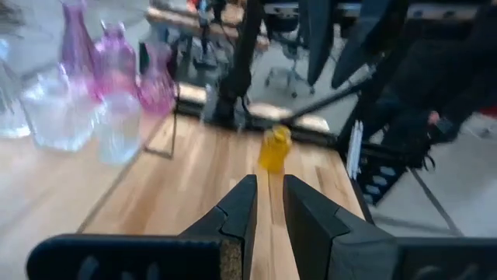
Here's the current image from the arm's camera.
1. What's the distance from the claw tips to the ribbed pink vase at <158, 89>? Spell it out.
thirty-five centimetres
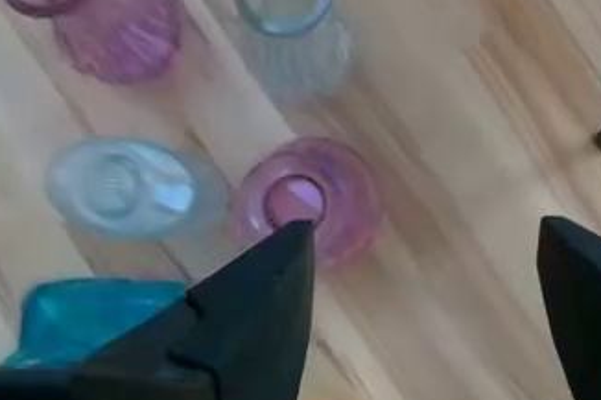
2. What's the distance from the claw tips to the pink vase at <113, 8>? Spell it out.
twenty-two centimetres
